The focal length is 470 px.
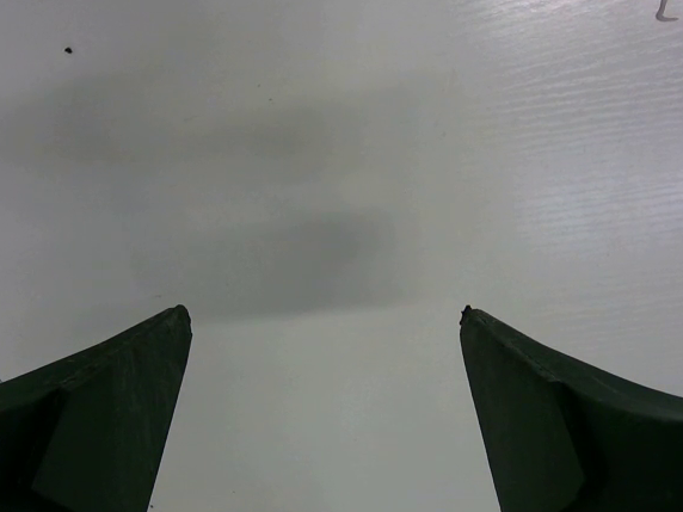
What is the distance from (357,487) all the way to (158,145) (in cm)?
24.3

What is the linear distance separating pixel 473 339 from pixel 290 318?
0.401 feet

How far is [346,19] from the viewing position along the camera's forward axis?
0.169m

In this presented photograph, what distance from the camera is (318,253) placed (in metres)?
0.219

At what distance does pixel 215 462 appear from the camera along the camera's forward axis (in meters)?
0.305

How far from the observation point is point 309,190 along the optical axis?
0.669 feet

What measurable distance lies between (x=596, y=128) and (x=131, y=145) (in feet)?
0.623

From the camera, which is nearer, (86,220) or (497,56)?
(497,56)

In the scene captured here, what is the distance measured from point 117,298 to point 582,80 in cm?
23.5

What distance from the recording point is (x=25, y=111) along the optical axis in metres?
0.196

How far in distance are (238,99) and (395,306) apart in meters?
0.119

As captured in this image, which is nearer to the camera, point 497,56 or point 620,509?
point 620,509

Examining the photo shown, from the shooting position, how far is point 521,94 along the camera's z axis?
0.177 m

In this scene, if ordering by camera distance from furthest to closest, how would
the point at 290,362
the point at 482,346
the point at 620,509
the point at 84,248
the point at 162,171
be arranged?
the point at 290,362, the point at 84,248, the point at 162,171, the point at 482,346, the point at 620,509

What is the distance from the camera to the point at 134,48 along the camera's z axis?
18.0 cm

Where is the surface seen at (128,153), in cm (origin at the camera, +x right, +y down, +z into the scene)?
(-9.2, -4.4, 20.2)

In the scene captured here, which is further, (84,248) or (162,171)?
(84,248)

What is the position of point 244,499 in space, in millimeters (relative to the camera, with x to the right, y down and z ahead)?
(-68, 170, 323)

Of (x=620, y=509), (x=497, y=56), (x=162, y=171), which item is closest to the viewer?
(x=620, y=509)

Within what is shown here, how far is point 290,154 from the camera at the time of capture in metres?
0.196

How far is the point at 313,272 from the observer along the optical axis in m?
0.225

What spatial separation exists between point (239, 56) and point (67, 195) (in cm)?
10.6

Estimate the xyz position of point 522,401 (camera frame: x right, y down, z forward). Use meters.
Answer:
(0.039, 0.031, 0.099)
